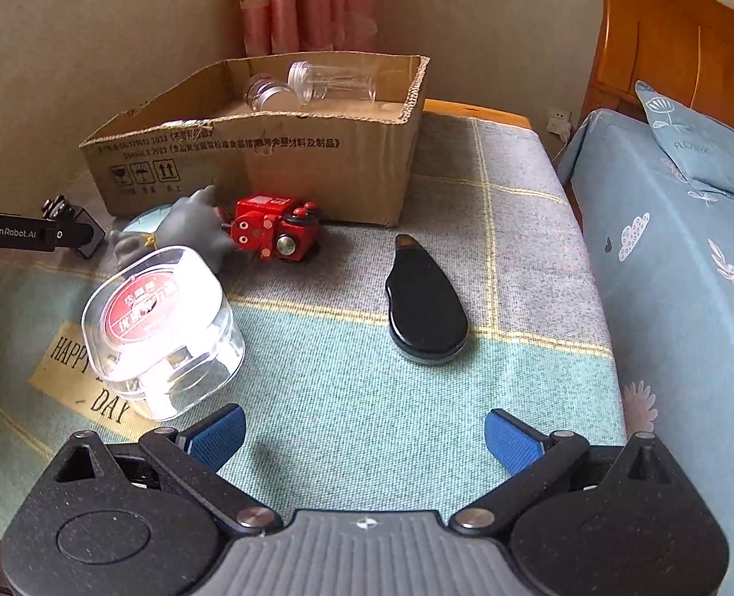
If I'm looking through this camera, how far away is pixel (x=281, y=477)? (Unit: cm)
14.1 cm.
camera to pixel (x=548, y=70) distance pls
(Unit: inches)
40.3 in.
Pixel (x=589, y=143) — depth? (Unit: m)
0.925 m.
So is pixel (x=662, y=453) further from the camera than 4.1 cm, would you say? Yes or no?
Yes.
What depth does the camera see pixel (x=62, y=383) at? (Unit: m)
0.165 m.
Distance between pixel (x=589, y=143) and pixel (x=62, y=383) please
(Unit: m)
1.269 m.
